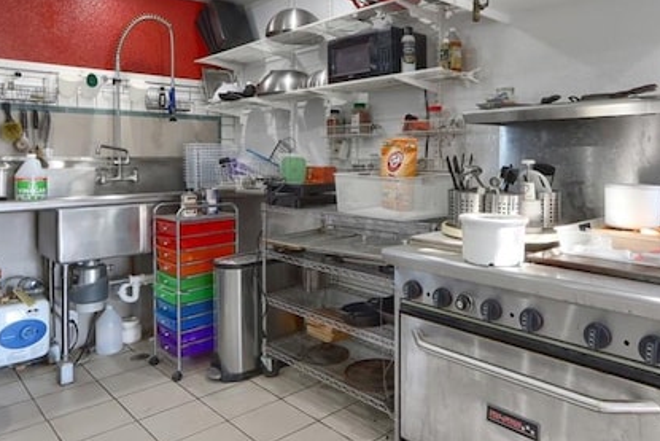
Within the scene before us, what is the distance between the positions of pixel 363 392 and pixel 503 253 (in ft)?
3.88

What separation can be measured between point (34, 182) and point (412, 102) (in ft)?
7.26

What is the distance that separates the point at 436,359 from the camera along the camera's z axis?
166 cm

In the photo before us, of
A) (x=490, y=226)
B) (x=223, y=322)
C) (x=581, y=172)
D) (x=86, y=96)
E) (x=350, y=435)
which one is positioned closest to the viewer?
(x=490, y=226)

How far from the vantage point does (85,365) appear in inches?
128

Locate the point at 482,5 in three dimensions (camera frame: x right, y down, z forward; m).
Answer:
(0.61, -0.85, 1.97)

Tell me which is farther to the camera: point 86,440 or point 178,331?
point 178,331

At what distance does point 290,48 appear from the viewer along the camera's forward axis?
3430 mm

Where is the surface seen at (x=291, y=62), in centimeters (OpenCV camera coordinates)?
(-25, -109, 356)

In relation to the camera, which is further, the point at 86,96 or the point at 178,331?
the point at 86,96

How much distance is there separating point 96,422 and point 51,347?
95 cm

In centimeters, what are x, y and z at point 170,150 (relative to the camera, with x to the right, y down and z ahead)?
(-116, -52, 390)

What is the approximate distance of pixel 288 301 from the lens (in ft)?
9.20

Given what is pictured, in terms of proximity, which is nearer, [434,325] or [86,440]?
[434,325]

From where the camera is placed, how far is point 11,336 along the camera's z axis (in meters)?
3.01

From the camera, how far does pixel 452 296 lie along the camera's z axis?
158cm

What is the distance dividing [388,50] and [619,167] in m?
1.21

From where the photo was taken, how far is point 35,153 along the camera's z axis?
331 cm

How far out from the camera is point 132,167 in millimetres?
3688

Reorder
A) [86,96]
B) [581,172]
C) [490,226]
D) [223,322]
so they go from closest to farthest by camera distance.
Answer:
[490,226], [581,172], [223,322], [86,96]

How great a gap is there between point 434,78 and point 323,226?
1073 millimetres

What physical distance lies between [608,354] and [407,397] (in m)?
0.75

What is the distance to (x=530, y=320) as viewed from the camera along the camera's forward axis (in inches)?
53.6
